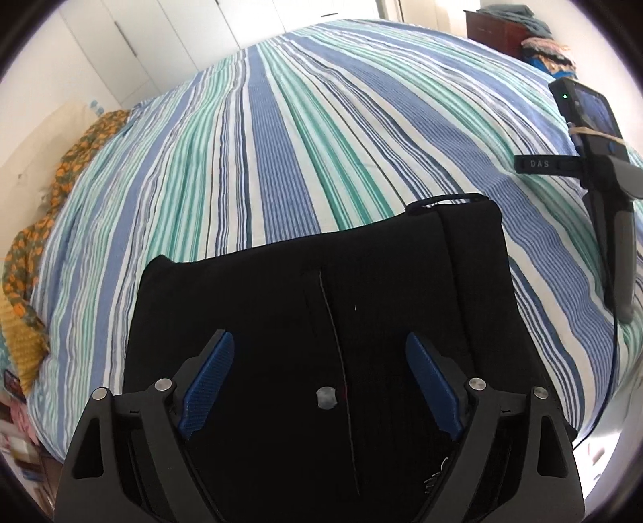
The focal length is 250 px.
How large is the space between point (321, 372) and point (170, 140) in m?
0.630

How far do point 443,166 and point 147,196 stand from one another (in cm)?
46.9

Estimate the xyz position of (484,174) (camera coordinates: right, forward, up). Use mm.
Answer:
(162, 193, 91)

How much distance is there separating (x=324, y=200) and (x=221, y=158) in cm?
21.1

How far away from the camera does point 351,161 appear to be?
0.824 ft

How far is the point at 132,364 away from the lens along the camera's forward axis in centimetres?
16.1

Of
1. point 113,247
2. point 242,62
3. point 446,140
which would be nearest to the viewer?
point 446,140

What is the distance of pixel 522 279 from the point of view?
0.139 meters

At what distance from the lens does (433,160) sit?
0.219m

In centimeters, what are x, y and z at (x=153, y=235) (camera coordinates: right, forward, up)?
(-24.6, 30.4, 4.6)

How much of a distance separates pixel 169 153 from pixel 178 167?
0.110 m

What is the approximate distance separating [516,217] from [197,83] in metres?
1.277

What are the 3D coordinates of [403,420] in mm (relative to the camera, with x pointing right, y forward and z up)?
(46, 112, -84)

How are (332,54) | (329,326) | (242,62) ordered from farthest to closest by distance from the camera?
(242,62) → (332,54) → (329,326)

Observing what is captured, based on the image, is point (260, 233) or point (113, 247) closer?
point (260, 233)

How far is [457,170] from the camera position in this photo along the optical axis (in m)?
0.204

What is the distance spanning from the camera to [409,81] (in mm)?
308

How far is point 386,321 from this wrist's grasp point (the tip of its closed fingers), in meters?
0.041

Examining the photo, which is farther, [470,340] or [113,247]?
[113,247]

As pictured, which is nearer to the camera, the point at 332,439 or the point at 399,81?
the point at 332,439

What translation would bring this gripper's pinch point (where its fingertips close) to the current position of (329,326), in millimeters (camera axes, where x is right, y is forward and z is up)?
(6, 15, -1)

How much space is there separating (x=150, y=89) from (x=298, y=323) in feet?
8.318

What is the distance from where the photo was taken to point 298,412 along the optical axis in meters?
0.127

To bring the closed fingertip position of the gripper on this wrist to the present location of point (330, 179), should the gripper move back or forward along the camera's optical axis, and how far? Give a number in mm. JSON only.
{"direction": "forward", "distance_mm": 116}

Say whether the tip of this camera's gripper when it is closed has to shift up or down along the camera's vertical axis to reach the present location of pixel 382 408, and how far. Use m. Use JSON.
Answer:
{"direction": "down", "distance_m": 0.043}

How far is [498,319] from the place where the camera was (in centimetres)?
12.5

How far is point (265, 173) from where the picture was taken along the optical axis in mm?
282
